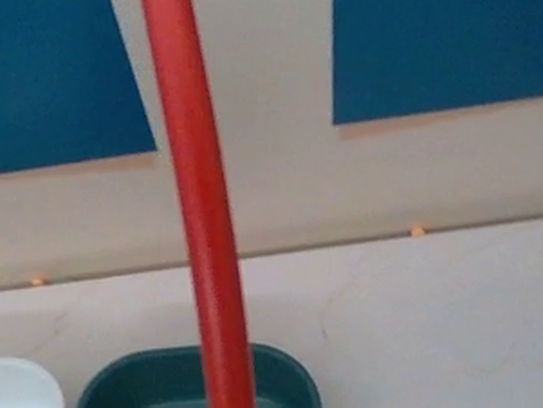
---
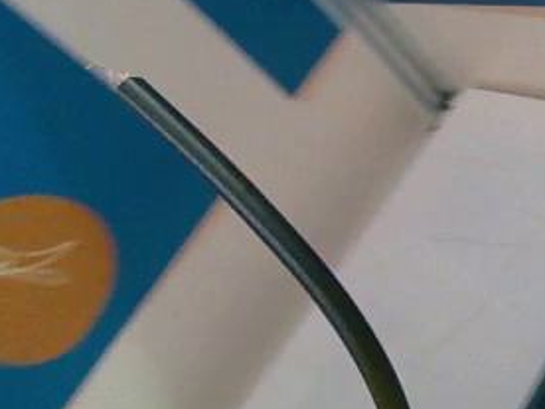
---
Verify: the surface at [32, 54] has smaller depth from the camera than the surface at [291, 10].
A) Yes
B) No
A) Yes
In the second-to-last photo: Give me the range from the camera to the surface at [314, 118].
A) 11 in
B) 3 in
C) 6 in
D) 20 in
D) 20 in
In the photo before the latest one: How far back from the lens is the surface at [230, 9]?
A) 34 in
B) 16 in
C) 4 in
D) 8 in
B) 16 in
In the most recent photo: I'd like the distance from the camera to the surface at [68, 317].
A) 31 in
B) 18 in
A) 31 in
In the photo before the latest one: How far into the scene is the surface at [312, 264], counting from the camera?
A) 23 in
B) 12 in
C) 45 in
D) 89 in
A) 23 in
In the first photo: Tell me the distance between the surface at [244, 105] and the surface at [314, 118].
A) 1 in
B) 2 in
B) 2 in
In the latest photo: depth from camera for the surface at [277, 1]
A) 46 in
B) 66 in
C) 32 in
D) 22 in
C) 32 in
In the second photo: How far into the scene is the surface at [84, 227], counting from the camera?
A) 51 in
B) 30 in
B) 30 in
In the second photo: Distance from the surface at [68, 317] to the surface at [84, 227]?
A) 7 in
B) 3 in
B) 3 in
